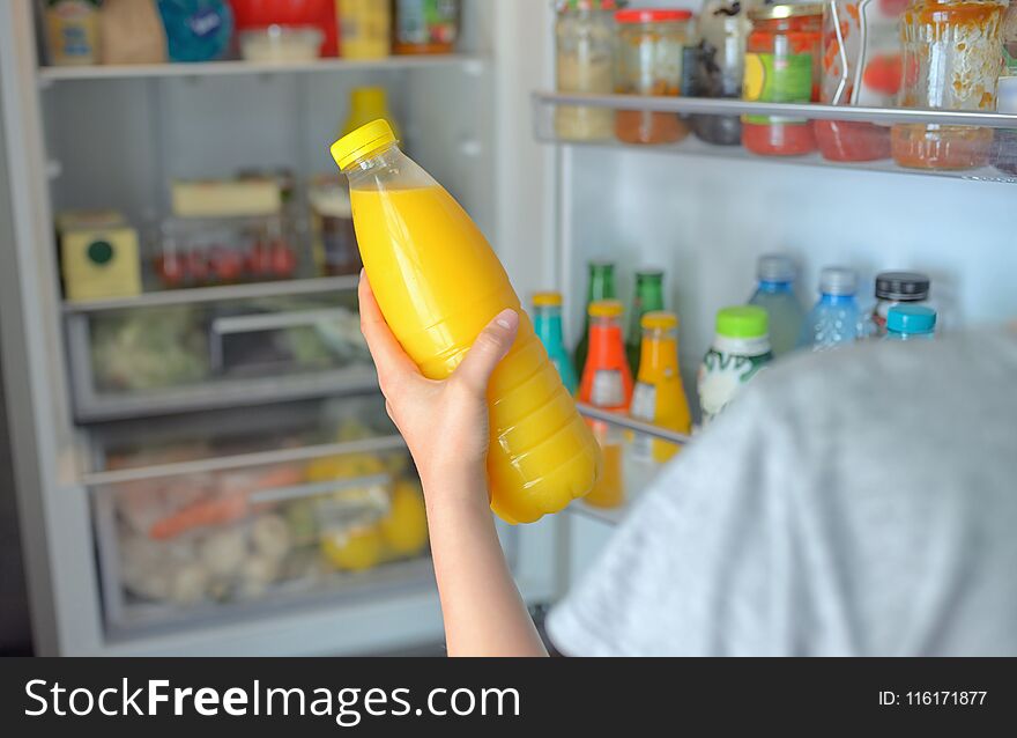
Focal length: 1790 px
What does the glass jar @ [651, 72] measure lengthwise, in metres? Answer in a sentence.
It comes to about 0.11 m.
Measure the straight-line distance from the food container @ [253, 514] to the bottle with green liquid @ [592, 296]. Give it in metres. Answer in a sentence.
I'd say 0.49 m.
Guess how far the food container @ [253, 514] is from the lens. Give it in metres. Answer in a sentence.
It's about 1.94 m away.
